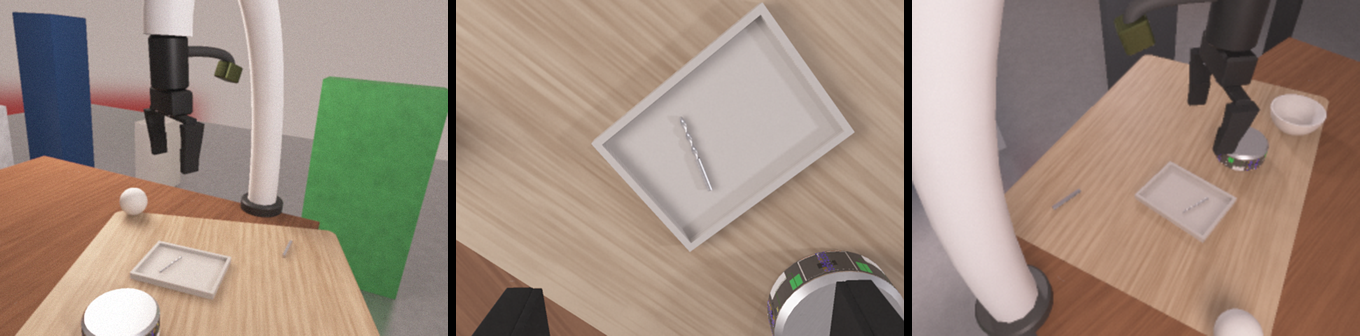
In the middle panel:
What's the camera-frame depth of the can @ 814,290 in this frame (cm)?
Roughly 27.6 centimetres from the viewpoint.
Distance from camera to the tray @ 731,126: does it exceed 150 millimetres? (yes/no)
yes
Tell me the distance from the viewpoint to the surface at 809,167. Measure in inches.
11.4 inches.
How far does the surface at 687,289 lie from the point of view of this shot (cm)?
That's 31.7 centimetres.
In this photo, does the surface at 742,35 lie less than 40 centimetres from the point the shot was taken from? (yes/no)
yes
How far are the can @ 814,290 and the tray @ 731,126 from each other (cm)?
Roughly 11.0 centimetres.
